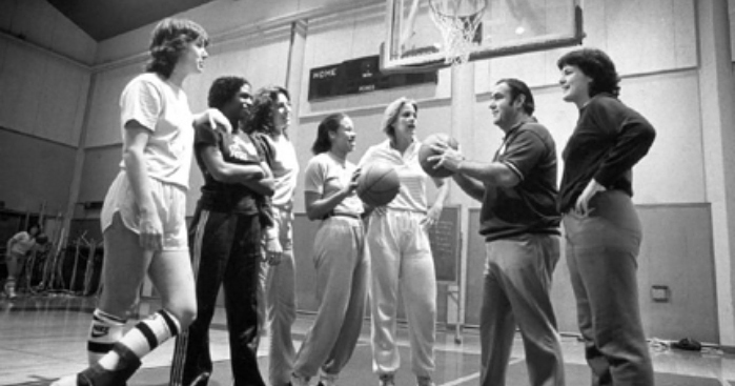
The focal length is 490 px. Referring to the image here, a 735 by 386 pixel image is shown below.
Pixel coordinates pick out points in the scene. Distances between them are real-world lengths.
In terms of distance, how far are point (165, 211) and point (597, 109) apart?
1.86 m

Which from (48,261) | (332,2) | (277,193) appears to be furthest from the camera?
(48,261)

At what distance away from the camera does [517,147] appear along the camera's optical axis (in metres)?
2.30

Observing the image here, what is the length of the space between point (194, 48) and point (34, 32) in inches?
562

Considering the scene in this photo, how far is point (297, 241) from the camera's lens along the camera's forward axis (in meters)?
9.76

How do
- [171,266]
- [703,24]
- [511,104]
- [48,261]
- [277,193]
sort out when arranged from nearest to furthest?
1. [171,266]
2. [511,104]
3. [277,193]
4. [703,24]
5. [48,261]

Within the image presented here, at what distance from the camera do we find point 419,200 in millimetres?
3221

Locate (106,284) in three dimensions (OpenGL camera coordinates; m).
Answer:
(-0.97, -0.34, -1.85)

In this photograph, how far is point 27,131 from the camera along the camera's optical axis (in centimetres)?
1309

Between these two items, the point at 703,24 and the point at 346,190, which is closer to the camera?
the point at 346,190

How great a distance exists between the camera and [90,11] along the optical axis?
13.5 m

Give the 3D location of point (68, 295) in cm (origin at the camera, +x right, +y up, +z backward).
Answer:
(-699, -239, -1157)

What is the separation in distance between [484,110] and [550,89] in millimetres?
1091

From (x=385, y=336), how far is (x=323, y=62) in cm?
828

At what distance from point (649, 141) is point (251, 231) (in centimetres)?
186

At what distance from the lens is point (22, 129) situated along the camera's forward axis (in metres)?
13.0

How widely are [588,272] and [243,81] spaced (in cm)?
202

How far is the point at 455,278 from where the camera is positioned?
696 cm

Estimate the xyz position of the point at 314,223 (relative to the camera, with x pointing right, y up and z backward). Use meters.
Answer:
(-1.02, -0.59, -9.55)

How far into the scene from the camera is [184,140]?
208 centimetres

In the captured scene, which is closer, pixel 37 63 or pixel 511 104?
pixel 511 104

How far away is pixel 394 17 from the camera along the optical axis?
7.23m

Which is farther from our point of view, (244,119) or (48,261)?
(48,261)
